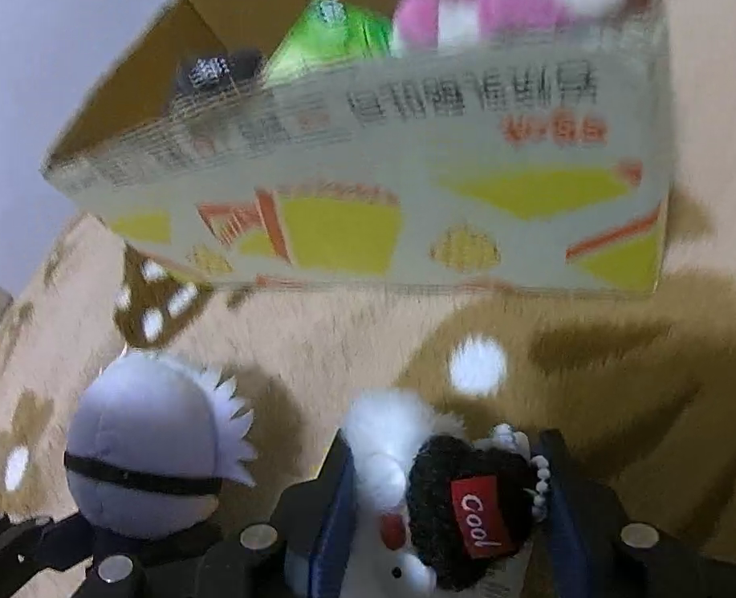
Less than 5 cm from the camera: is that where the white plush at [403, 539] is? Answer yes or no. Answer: No.
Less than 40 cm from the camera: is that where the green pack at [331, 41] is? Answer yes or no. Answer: Yes.
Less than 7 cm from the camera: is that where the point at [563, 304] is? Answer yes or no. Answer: No.
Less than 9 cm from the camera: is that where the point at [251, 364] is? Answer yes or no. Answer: No.
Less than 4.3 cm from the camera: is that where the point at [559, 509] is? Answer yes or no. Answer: No.
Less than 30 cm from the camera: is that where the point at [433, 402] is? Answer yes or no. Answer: Yes.
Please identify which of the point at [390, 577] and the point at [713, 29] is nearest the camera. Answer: The point at [390, 577].
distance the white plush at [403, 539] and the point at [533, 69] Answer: Around 10.5 cm.
